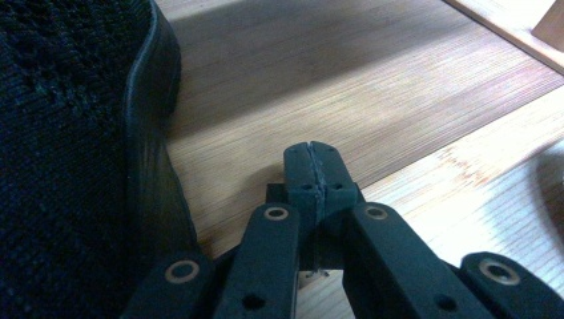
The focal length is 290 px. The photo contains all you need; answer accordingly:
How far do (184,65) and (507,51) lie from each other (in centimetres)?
17.5

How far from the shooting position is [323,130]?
12.9 centimetres

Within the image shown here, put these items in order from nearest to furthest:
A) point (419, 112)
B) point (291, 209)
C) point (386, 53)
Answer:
point (291, 209) < point (419, 112) < point (386, 53)

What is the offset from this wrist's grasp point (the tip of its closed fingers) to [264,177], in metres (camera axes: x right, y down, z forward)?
(-0.017, 0.001, 0.005)

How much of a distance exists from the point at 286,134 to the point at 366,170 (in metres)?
0.04

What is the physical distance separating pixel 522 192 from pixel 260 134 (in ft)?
0.36

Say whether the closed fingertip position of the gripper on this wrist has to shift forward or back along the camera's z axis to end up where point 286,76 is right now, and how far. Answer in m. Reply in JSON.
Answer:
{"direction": "forward", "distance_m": 0.036}

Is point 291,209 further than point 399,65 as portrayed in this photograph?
No

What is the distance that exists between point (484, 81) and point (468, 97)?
15 millimetres

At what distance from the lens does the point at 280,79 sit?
14.7 centimetres

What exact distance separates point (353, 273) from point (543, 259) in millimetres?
81

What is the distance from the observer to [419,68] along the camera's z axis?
0.489 feet

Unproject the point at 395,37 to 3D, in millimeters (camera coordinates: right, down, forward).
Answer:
(66, -69, 164)

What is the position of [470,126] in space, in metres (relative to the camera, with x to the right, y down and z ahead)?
(0.085, -0.014, 0.128)

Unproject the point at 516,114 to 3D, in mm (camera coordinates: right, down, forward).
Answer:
(104, -19, 126)

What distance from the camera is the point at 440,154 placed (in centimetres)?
11.6

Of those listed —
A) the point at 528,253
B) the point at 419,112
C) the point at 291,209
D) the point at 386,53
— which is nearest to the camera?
the point at 291,209

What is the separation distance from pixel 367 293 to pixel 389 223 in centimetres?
1.6

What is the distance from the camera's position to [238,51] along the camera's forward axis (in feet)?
0.53

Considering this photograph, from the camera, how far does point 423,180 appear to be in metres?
0.11

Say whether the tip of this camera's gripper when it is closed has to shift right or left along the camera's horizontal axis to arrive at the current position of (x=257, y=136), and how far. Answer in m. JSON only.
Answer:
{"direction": "left", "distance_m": 0.021}

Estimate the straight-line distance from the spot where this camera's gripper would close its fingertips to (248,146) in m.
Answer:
0.03

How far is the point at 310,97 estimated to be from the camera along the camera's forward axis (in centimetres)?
14.0

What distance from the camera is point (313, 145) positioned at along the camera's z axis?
0.10m

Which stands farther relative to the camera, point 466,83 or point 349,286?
point 466,83

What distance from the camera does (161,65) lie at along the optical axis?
4.58 inches

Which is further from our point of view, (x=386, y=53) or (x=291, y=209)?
(x=386, y=53)
